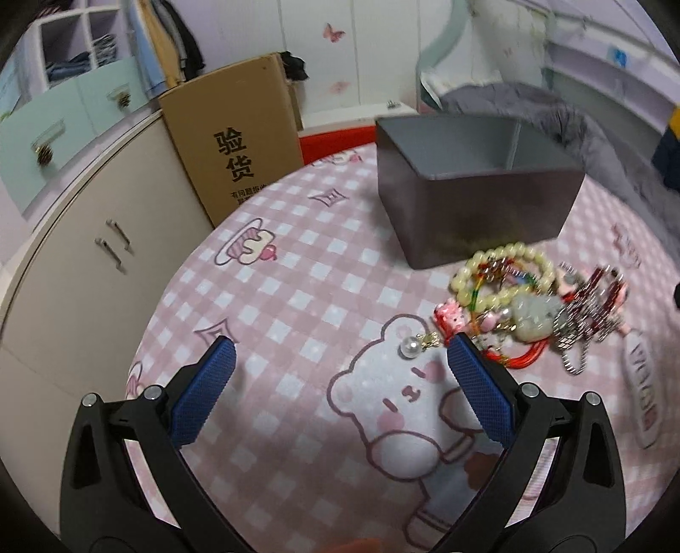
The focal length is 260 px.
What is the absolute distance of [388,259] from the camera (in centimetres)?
17.1

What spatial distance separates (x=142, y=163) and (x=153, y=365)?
778mm

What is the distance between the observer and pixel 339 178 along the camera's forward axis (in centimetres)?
24.1

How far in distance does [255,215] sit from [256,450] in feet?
0.602

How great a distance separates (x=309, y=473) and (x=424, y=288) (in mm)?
121

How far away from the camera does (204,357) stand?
3.57 inches

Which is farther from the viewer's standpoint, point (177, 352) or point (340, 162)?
point (340, 162)

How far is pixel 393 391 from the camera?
0.116 meters

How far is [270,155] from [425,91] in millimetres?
1056

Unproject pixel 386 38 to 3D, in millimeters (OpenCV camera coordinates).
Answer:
(259, -1299, 1093)

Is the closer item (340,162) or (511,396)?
(511,396)

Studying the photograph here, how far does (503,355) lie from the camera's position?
115 mm

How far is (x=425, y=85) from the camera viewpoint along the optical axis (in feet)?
4.068

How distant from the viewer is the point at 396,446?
98 millimetres

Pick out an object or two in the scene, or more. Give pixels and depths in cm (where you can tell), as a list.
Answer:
- pale cream bead bracelet [506,272]
- pale green jade pendant [534,317]: 11.8 cm
- single pearl charm [408,348]: 13.0 cm

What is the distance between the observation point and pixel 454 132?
7.28 inches

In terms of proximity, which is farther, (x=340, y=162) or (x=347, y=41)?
(x=347, y=41)

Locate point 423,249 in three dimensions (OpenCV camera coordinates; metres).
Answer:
(0.048, -0.008, 0.149)
